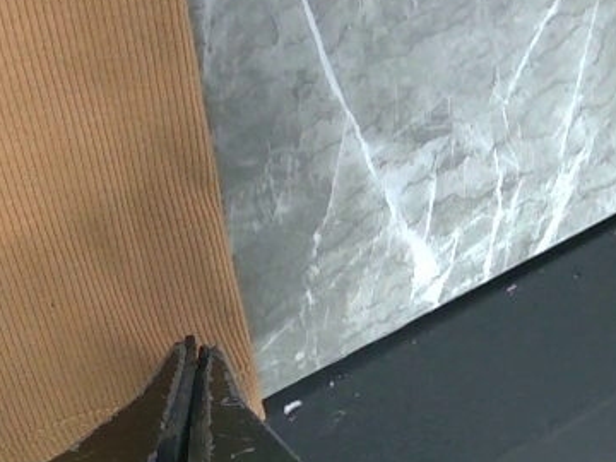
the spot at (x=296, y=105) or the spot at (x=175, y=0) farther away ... the spot at (x=296, y=105)
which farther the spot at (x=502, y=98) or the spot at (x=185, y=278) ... the spot at (x=502, y=98)
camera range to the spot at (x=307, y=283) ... 18.1 cm
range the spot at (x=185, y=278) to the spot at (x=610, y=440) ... 19.4 cm
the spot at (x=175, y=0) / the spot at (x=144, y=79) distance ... 1.7 cm
